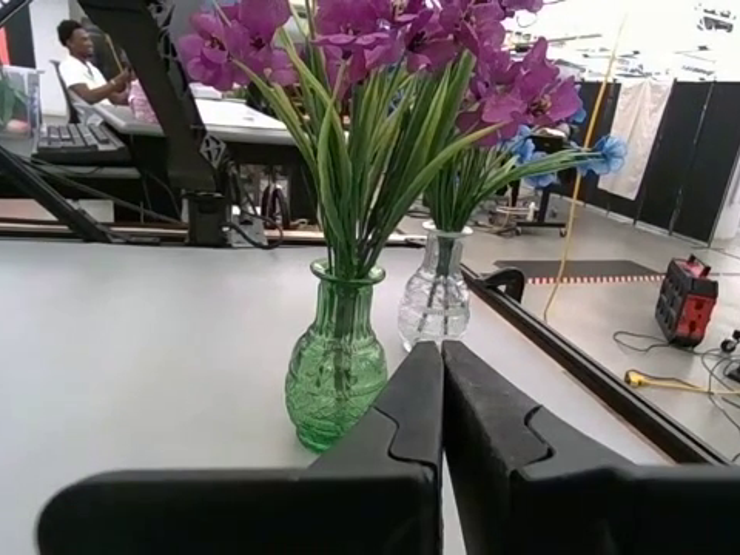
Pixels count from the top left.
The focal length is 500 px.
In this image, the depth of the surface at (464,427) is roughly 0.08 metres.
Depth-wise, of the surface at (96,193) and the vases at (435,302), the nearer is the vases at (435,302).
The surface at (108,356) is at a depth of 0.44 metres.
The z-distance from the camera to the surface at (723,494) is 0.03 metres.
